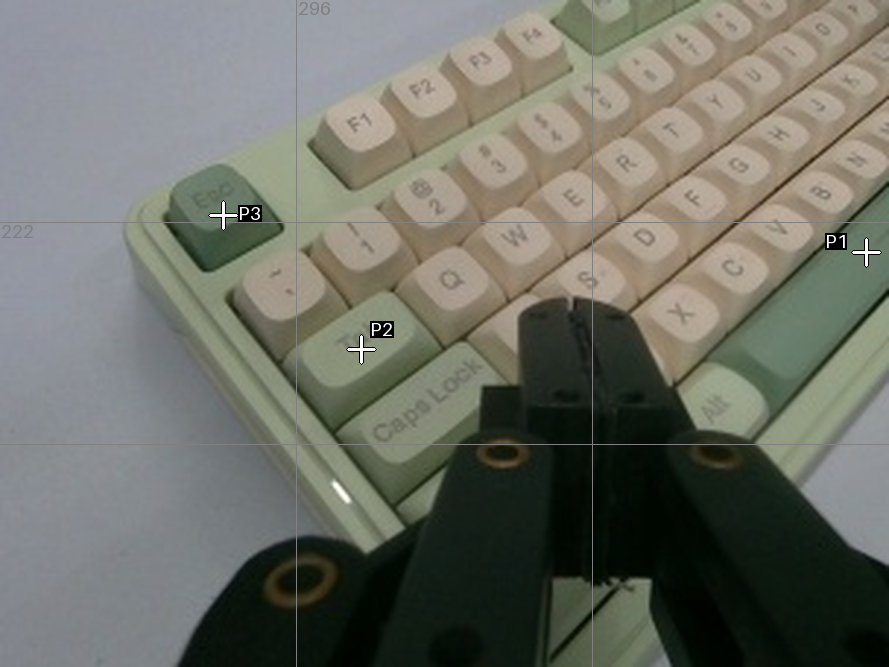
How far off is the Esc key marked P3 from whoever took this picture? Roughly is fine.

approximately 134 millimeters

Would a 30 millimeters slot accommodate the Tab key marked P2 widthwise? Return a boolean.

true

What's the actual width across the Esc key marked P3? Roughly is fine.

approximately 19 millimeters

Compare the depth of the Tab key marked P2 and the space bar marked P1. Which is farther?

the space bar

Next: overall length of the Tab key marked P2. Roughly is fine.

approximately 26 millimeters

